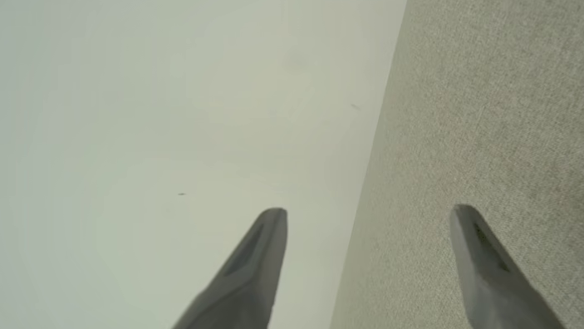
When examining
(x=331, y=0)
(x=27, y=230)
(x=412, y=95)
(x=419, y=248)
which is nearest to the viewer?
(x=419, y=248)

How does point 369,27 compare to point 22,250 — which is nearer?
point 369,27

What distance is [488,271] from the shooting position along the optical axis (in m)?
0.077

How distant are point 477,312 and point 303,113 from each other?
0.590 m

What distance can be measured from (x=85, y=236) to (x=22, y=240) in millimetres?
106

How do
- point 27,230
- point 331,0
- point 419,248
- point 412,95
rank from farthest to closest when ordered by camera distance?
1. point 27,230
2. point 331,0
3. point 412,95
4. point 419,248

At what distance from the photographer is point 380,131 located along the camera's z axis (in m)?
0.413

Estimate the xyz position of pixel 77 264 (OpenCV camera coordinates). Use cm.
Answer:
(-38.2, 18.4, 80.9)

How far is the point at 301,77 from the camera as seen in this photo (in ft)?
2.072

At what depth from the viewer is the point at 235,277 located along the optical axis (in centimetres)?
9.1

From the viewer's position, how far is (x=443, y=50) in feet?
0.860

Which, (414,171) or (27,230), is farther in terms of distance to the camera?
(27,230)

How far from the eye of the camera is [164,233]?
0.771 m

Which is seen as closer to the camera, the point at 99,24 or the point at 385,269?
the point at 385,269

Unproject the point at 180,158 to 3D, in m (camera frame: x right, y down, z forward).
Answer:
(-0.172, -0.008, 0.703)

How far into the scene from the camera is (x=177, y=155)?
0.700m

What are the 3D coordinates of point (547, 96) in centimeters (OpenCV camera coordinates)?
(10.5, -3.0, 15.3)

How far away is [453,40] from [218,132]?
0.481 m

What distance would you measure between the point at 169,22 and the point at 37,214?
40.7 centimetres

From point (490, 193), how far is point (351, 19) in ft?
1.507

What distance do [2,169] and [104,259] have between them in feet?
0.688

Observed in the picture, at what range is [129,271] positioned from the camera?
81.2cm

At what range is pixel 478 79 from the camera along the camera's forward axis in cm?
21.0
